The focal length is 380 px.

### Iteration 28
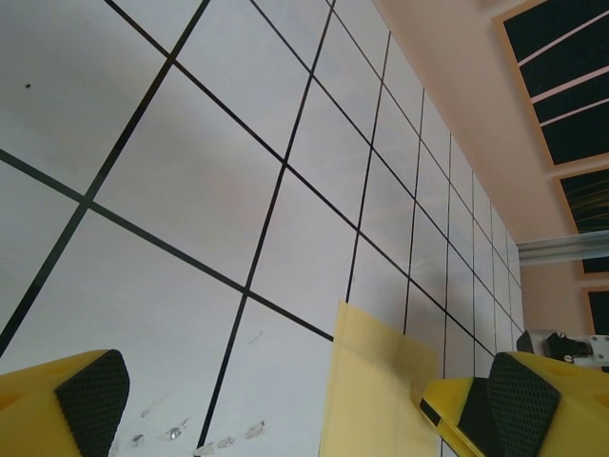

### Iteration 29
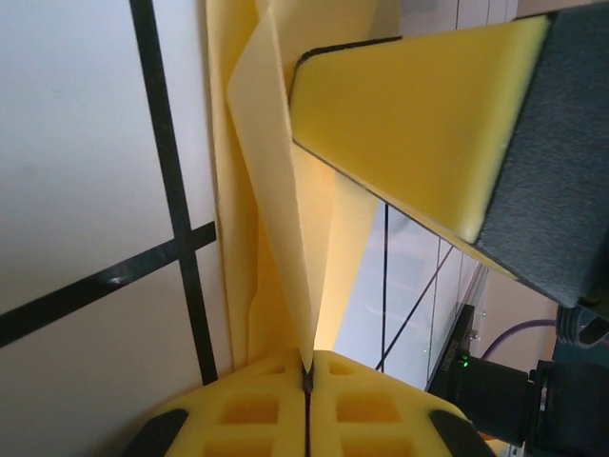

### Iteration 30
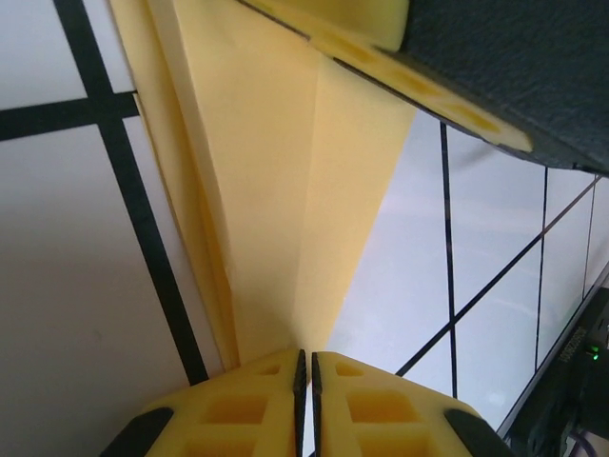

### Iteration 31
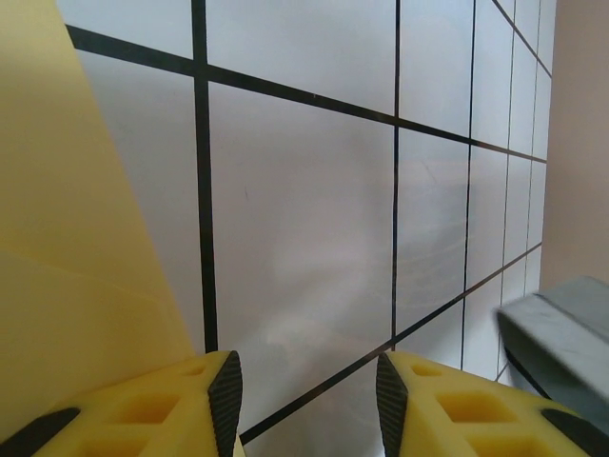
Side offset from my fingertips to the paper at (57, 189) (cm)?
left: 4.7 centimeters

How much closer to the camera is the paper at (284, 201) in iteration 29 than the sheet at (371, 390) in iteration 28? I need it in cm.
23.7 centimeters

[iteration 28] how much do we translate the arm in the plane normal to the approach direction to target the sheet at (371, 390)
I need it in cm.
right: 5.4 centimeters / down: 18.1 centimeters

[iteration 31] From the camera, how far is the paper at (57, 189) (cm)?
6.9 centimeters

